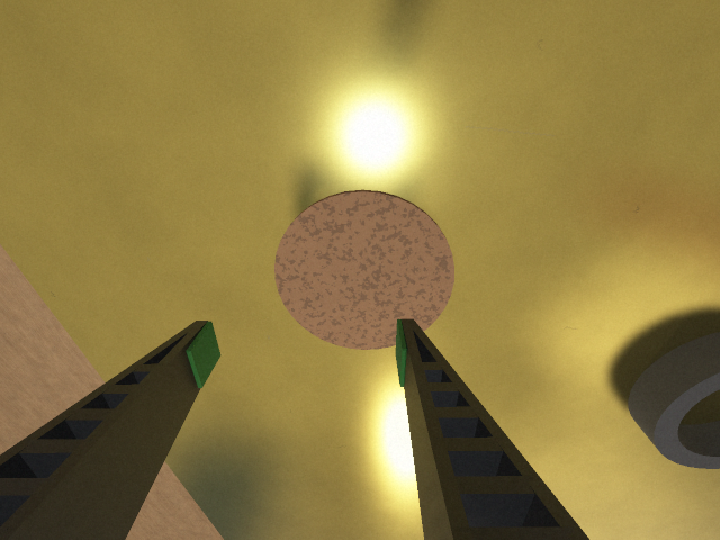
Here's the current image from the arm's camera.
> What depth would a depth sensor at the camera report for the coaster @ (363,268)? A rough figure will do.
It's about 18 cm away.
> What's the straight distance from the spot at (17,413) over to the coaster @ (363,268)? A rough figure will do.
I get 219 cm.
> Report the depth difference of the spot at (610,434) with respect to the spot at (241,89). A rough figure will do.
I'd say 10 cm.
